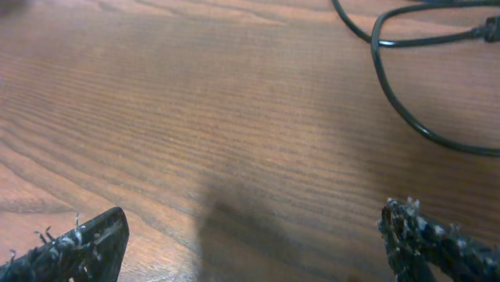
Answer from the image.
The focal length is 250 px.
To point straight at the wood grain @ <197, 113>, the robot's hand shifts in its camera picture up.
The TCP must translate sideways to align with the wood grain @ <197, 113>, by thirty-five millimetres to the left.
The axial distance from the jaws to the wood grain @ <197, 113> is ninety-two millimetres.
